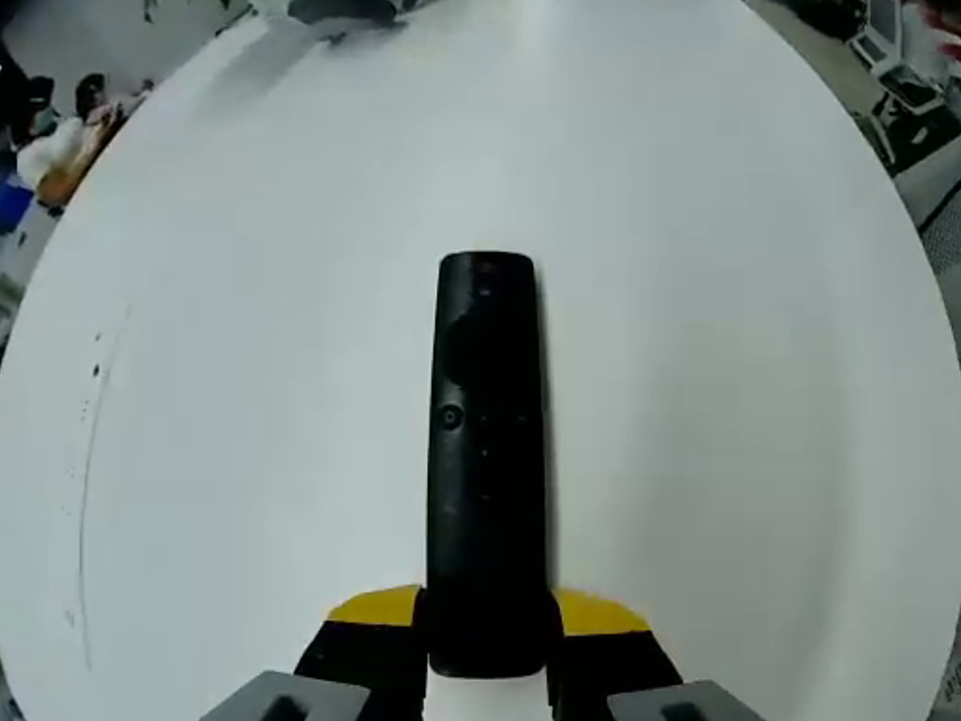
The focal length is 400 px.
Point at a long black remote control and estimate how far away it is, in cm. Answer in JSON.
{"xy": [490, 614], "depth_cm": 10.5}
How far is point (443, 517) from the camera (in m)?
0.118
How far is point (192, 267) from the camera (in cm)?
20.2
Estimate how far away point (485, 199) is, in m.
0.179
